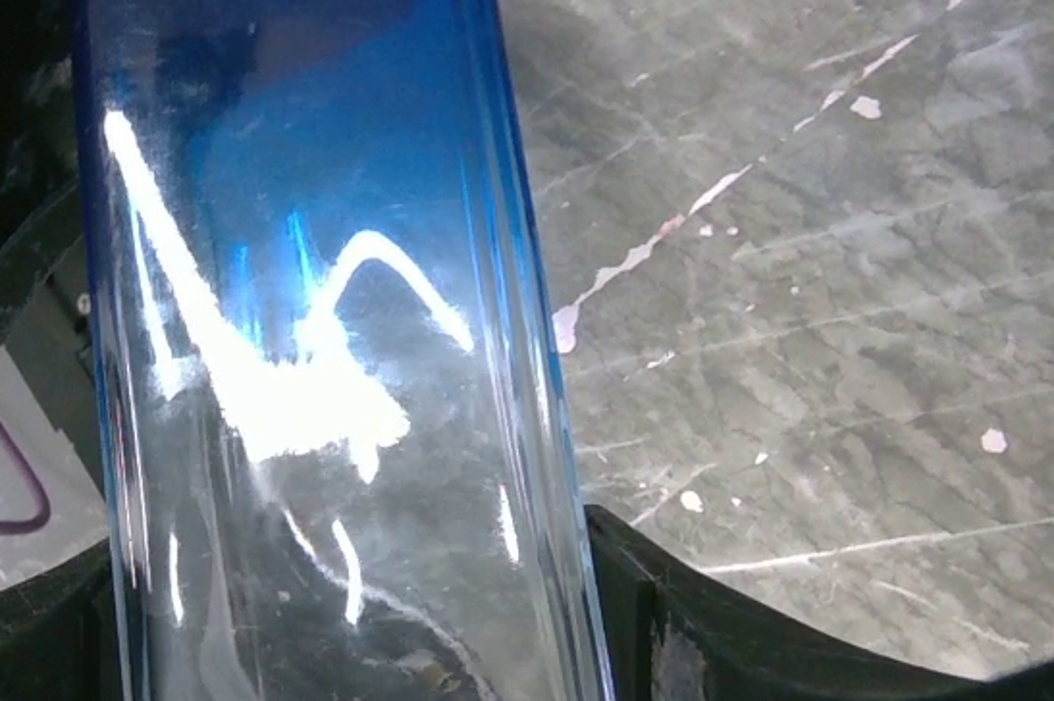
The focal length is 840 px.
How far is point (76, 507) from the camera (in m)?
0.45
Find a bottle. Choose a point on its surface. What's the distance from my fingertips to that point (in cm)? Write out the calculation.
Where the fingertips would meet: at (385, 519), depth ≈ 14.9 cm
Bottle: at (370, 682), depth ≈ 9.9 cm
Ahead = object depth - fingertip depth = 9.9 - 14.9 = -5.0 cm
Right of the fingertips ≈ 0.0 cm
Down from the fingertips ≈ 1.3 cm
Straight-line distance = √(ahead² + right² + down²) = √((-5.0)² + 0.0² + 1.3²) = 5.2 cm
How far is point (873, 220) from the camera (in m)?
0.27
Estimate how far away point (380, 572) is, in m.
0.10
